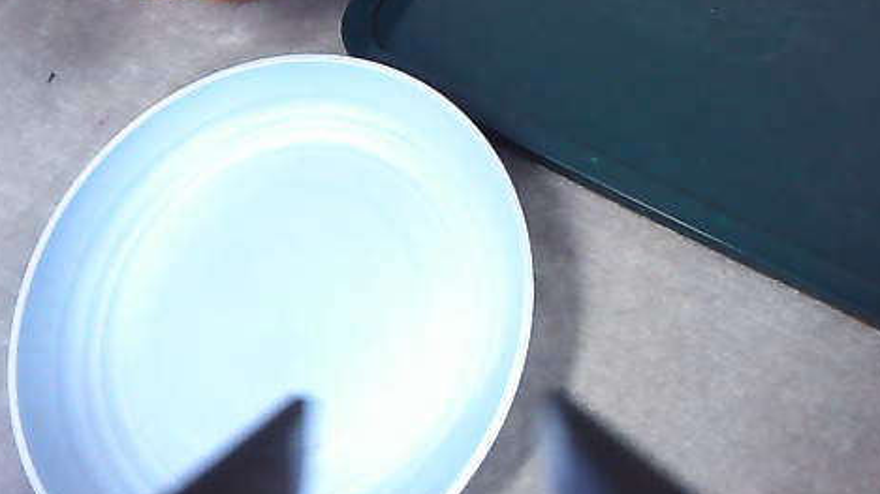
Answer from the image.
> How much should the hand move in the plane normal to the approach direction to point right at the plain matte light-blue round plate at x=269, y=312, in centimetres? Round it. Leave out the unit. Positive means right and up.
(-6, -8)
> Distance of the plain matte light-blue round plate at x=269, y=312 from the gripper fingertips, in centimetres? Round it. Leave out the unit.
20
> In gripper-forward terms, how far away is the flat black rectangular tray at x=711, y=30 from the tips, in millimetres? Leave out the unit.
206
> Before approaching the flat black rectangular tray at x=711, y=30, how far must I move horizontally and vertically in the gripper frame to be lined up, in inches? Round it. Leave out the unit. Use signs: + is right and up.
(4, 1)
